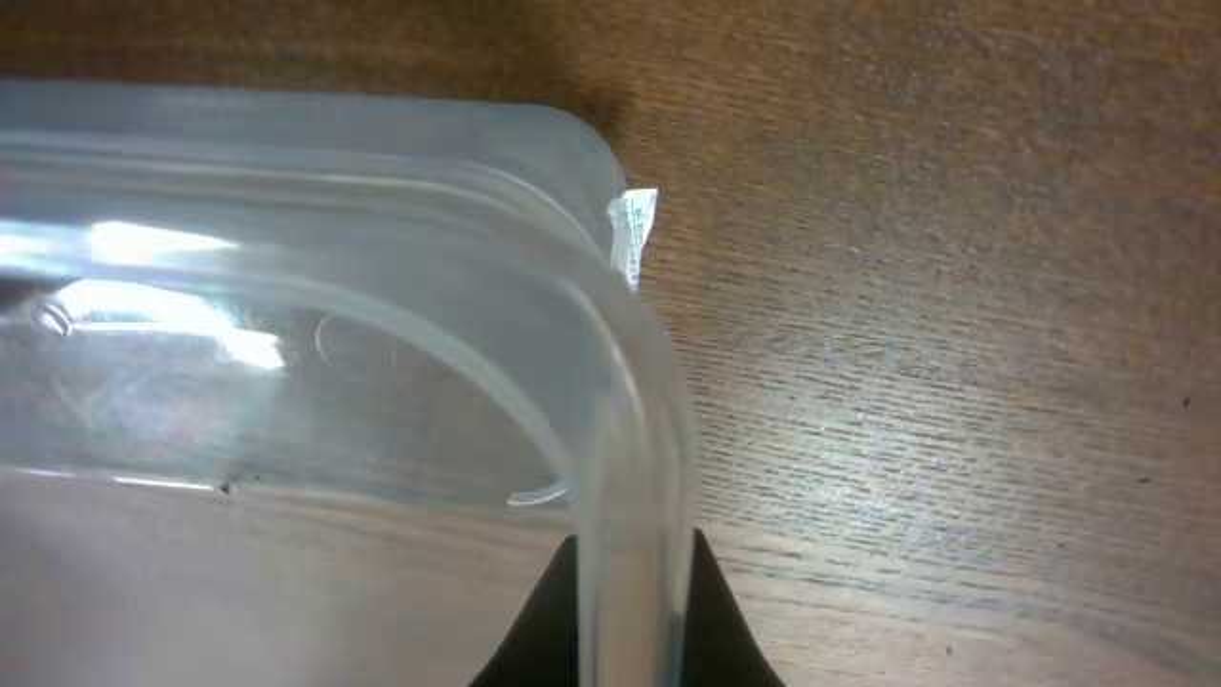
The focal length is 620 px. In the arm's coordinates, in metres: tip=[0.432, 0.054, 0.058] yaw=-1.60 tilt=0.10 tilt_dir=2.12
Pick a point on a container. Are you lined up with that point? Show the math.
Container: pixel (340, 384)
Going straight down, the gripper lands at: (628, 359)
Gap right in the picture ≈ -0.077 m
Gap up in the picture ≈ -0.012 m
Picture right, in the arm's axes = (cos(yaw), sin(yaw)) = (cos(-1.60), sin(-1.60)) = (-0.029, -1.000)
Picture up, in the arm's axes = (-sin(yaw), cos(yaw)) = (1.000, -0.029)
Move = gap right × picture right + gap up × picture up = -0.077 × (-0.029, -1.000) + (-0.012) × (1.000, -0.029) = (-0.010, 0.077) m
Goal = tip + move = (0.432, 0.054) + (-0.010, 0.077) = (0.422, 0.131) m
Length of the move = √((-0.010)² + 0.077²) = 0.078 m
Lined up (within 0.02 m)? 0.078 ≥ 0.02, so no
